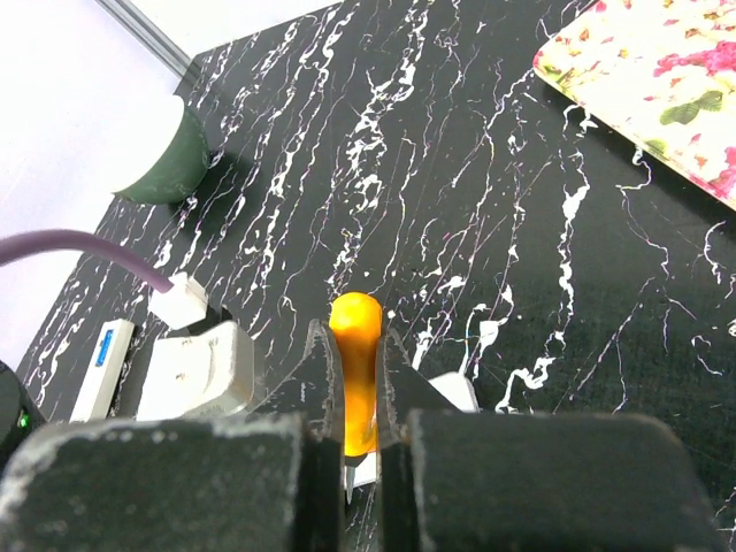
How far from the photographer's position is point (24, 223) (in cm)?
67.7

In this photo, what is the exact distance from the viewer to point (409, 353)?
1.083 ft

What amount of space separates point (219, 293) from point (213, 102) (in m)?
0.379

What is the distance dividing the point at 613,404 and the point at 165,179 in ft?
1.762

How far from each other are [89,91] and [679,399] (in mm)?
885

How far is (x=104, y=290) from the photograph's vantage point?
0.617m

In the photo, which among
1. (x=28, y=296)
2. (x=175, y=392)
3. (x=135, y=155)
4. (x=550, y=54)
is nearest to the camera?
(x=175, y=392)

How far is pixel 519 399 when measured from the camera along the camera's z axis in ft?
0.908

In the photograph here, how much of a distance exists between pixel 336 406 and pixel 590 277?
9.78 inches

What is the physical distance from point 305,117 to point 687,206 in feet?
1.357

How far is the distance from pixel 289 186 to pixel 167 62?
53.1 cm

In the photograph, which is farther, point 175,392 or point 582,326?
point 582,326

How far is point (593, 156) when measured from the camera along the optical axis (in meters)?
0.322

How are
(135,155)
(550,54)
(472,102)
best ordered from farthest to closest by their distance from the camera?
(135,155)
(472,102)
(550,54)

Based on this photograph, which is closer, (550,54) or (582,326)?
(582,326)

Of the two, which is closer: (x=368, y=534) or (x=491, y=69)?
(x=368, y=534)

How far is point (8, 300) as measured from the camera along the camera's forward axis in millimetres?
662

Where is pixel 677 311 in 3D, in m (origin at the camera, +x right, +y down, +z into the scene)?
(0.173, 0.017, 0.253)

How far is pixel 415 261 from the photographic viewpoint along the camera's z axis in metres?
0.364

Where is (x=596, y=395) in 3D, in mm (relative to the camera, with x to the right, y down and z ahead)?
(128, 65, 256)

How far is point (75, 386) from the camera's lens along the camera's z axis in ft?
1.799

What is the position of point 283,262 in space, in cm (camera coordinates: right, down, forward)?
(-8.8, -1.8, 44.7)

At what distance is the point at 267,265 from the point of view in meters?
0.459
